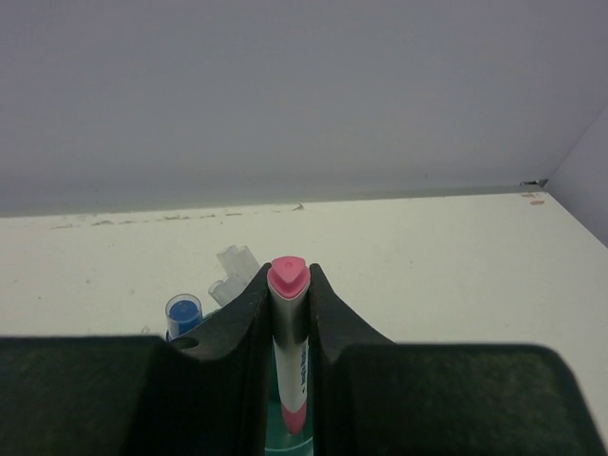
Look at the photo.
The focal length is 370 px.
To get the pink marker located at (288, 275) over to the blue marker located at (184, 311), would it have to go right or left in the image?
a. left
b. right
a.
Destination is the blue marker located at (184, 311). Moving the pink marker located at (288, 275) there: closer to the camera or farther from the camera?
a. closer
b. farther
b.
